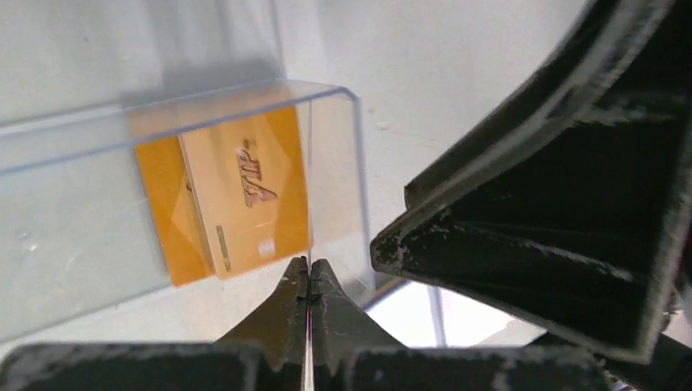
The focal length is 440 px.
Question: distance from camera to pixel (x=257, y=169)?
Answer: ~21 cm

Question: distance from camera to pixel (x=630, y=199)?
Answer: ~10 cm

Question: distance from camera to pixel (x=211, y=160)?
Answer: ~20 cm

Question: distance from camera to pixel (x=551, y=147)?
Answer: ~11 cm

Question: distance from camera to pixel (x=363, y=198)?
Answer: ~26 cm

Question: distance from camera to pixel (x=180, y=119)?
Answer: ~19 cm

